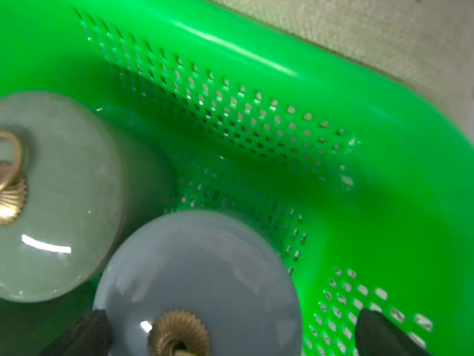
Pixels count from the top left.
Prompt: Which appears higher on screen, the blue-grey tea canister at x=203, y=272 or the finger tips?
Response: The blue-grey tea canister at x=203, y=272.

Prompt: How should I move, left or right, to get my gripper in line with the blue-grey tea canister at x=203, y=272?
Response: Left.

